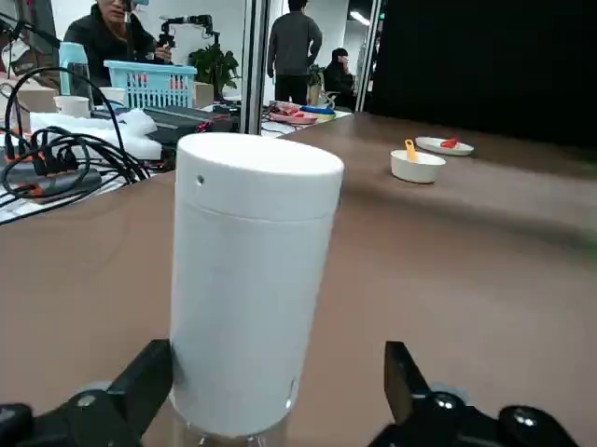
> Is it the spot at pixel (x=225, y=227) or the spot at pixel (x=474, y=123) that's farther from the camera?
the spot at pixel (x=474, y=123)
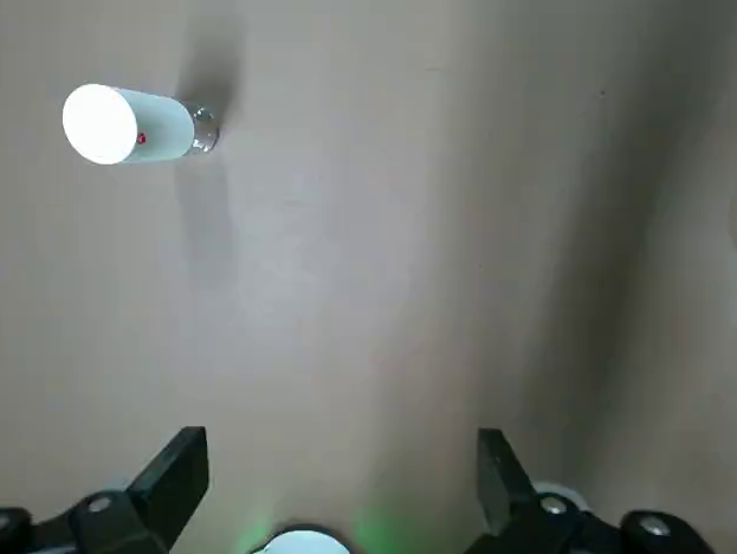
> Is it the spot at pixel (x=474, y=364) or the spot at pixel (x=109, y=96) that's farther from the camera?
the spot at pixel (x=474, y=364)
